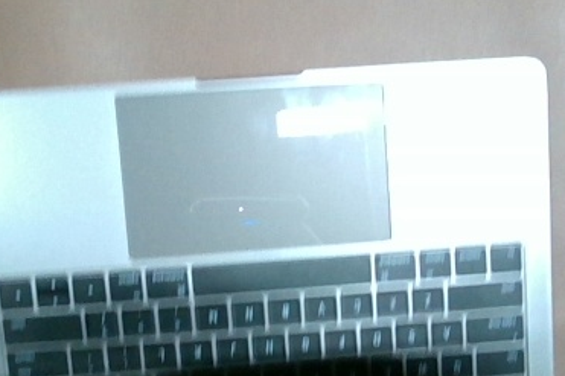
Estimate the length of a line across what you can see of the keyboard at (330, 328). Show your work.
Real size ≈ 27.3 cm
Opposite edges: (6, 352), (522, 314)
Apparent size = √((522 − 6)² + (352 − 314)²) = 517 px
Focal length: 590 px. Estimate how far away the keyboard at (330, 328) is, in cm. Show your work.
Depth = focal length × real size ÷ apparent size = 590 × 27.3 ÷ 517 = 31.2 cm
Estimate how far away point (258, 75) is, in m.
0.302
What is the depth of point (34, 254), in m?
0.300
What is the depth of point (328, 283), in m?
0.308
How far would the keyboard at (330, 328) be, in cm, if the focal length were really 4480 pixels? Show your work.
Depth = focal length × real size ÷ apparent size = 4480 × 27.3 ÷ 517 = 236.6 cm
